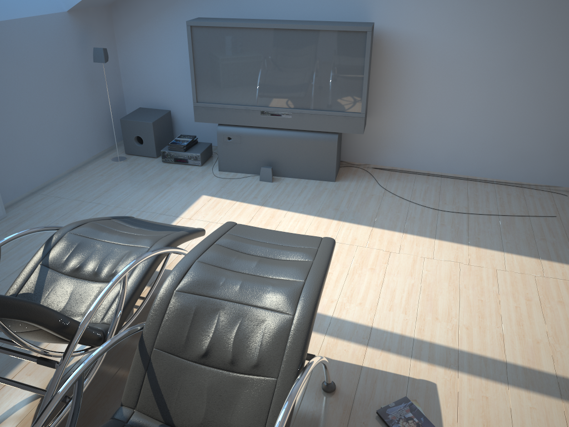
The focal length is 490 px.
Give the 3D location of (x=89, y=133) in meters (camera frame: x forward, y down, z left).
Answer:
(5.25, -0.85, 2.08)

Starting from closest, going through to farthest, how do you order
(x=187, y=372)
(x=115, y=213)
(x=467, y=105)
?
(x=187, y=372), (x=115, y=213), (x=467, y=105)

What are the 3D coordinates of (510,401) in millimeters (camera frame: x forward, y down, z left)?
(2482, 947, -1140)

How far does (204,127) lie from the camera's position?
18.3 feet

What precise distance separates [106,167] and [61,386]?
3.81m

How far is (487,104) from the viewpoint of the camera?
455cm

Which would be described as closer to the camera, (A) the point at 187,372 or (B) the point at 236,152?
(A) the point at 187,372

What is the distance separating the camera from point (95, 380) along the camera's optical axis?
2.60 meters

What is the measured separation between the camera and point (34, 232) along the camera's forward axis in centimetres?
276

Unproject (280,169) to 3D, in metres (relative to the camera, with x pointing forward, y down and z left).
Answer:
(4.93, -0.44, 0.04)

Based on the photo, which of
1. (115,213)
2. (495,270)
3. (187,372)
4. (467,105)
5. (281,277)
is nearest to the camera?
(187,372)

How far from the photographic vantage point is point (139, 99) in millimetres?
5688

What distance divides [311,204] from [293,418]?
2.31m

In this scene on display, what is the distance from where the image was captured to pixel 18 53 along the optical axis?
424cm

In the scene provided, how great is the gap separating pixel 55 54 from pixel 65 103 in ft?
1.52

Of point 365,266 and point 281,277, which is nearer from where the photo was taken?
point 281,277

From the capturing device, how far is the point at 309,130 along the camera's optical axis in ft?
15.6

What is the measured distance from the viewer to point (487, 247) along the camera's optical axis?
12.4ft

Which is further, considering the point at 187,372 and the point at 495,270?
the point at 495,270

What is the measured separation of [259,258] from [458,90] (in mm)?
3099

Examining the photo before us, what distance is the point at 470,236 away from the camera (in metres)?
3.94

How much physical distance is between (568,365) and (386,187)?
238cm

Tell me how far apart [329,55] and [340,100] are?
41 centimetres
